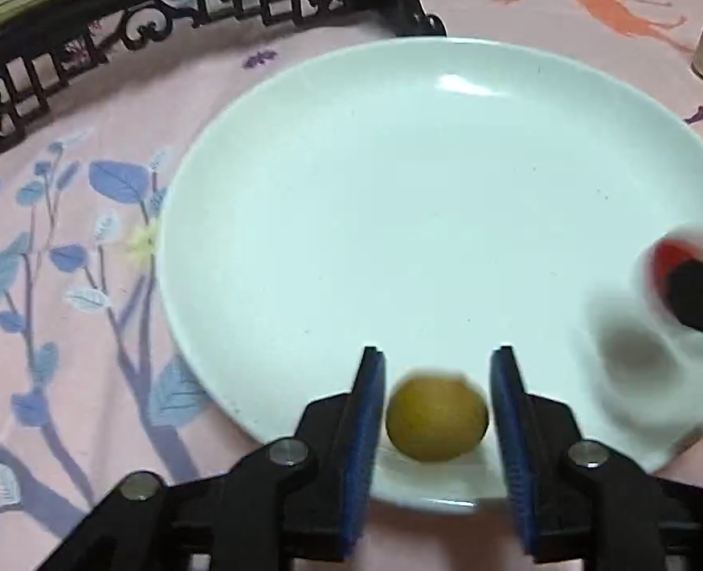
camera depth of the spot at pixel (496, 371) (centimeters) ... 11
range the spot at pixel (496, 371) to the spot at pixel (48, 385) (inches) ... 7
